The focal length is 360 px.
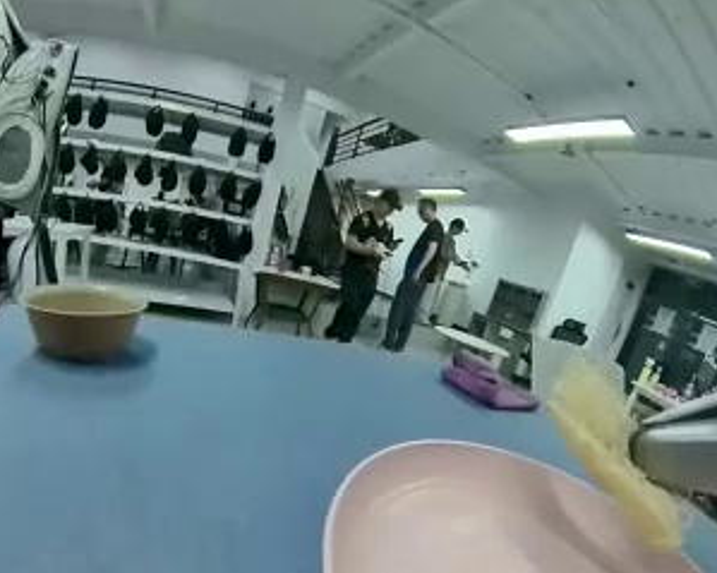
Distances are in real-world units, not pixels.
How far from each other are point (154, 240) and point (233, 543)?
3376 millimetres

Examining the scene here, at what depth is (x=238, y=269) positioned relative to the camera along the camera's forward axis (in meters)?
3.281

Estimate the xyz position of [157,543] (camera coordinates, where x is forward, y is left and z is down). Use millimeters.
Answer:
(114, 88, 105)

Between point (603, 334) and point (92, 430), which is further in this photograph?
point (603, 334)

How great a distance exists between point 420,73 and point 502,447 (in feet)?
11.717

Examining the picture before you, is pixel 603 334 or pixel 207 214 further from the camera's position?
pixel 603 334

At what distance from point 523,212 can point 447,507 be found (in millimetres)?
4938

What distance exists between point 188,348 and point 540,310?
4.444 meters

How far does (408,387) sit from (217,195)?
3113mm

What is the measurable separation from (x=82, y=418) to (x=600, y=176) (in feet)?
14.948

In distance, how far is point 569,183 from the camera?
4.100 m

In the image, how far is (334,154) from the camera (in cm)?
564.8

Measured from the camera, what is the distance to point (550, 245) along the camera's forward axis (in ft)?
13.955

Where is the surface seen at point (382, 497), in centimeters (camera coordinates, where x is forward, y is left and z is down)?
(16.6, -1.4, 10.9)

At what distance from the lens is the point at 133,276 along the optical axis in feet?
10.307

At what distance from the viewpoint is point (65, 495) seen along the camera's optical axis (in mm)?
120

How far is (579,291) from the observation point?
4.240 meters

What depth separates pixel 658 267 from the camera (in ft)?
15.109

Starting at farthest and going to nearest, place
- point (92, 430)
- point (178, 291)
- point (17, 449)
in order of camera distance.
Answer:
point (178, 291), point (92, 430), point (17, 449)

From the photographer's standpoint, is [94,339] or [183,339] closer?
[94,339]

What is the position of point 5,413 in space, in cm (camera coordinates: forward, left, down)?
(15.9, 22.2, 6.3)

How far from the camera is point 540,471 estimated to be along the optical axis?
0.217 metres

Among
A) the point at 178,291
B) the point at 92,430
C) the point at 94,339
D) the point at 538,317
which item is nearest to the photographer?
the point at 92,430
